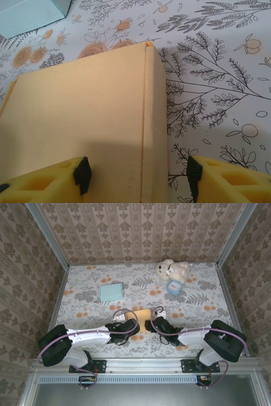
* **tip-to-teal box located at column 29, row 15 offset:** 17 centimetres left; 9 centimetres up; 22 centimetres forward.
